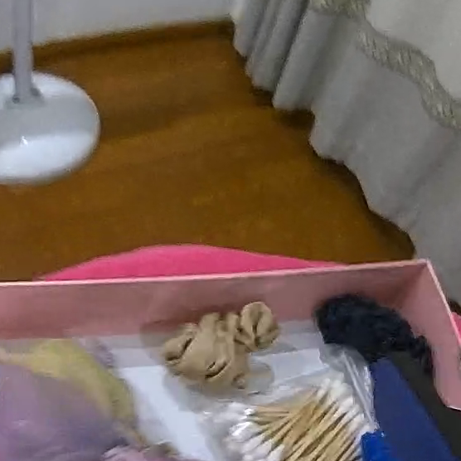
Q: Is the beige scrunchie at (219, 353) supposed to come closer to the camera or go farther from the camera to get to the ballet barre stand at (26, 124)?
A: Farther.
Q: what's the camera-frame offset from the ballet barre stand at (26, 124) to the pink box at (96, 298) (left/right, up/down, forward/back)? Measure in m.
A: 0.364m right, 0.274m down and 1.020m back.
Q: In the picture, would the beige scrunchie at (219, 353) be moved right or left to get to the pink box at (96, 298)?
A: Left.
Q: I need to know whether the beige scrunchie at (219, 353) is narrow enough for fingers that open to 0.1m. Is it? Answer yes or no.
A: Yes.
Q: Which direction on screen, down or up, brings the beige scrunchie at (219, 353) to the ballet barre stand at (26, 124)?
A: Up.
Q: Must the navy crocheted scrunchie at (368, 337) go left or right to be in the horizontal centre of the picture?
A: Left.
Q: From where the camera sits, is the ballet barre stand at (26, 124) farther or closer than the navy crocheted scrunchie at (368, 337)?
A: Farther.
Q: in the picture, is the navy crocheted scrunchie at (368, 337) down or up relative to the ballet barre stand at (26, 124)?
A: Down.
